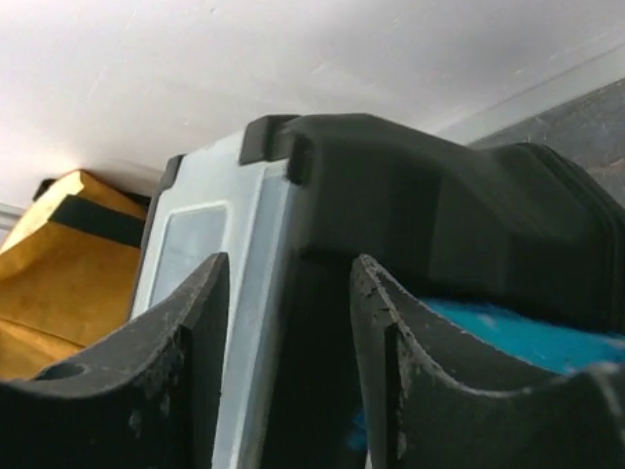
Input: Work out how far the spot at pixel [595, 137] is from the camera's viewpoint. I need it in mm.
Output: 310
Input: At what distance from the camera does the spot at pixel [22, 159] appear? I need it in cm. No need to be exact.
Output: 59
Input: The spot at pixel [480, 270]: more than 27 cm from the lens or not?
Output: nope
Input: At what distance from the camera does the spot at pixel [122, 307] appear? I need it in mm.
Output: 587
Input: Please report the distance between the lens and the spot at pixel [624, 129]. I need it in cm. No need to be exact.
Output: 30
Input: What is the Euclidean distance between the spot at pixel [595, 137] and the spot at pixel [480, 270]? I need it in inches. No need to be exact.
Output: 8
